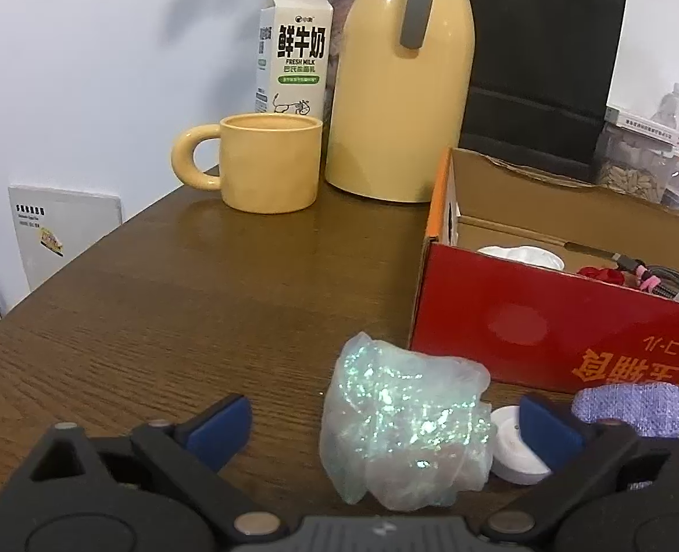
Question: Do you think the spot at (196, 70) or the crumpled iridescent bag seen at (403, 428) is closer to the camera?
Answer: crumpled iridescent bag seen at (403, 428)

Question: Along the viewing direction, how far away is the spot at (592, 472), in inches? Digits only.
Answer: 2.6

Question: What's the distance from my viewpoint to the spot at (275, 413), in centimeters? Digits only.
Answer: 18.6

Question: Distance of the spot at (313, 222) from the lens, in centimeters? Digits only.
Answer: 37.4

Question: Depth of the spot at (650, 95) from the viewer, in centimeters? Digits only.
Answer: 51.3

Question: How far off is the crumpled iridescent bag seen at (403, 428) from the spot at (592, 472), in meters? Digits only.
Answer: 0.063

